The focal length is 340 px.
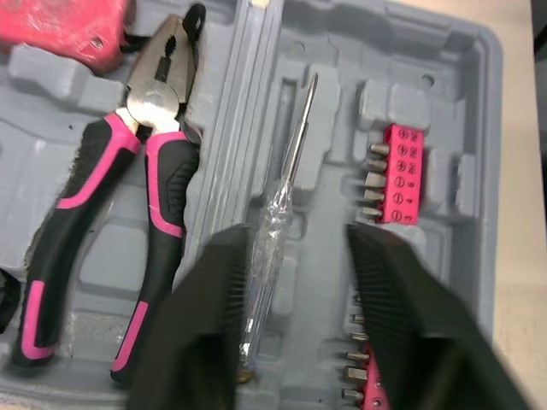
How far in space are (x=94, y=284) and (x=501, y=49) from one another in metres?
0.220

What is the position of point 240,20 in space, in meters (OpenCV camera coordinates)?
(-0.015, -0.087, 0.156)

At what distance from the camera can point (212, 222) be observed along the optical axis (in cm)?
13.8

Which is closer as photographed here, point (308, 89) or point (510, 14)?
point (308, 89)

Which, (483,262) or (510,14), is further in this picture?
(510,14)

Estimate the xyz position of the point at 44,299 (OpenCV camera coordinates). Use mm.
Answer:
(-87, 35, 126)

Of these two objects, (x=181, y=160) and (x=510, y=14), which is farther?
(x=510, y=14)

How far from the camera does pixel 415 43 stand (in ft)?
0.550

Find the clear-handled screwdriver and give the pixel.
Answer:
(274,213)

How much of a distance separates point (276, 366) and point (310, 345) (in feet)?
0.054

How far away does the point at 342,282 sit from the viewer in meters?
0.145

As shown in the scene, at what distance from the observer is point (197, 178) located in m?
0.143

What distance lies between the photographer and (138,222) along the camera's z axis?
140 millimetres

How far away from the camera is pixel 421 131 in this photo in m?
0.155

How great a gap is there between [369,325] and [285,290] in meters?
0.064

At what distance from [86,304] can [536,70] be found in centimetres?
25.9

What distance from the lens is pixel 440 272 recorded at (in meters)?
0.156

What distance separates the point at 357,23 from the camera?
16.5 centimetres
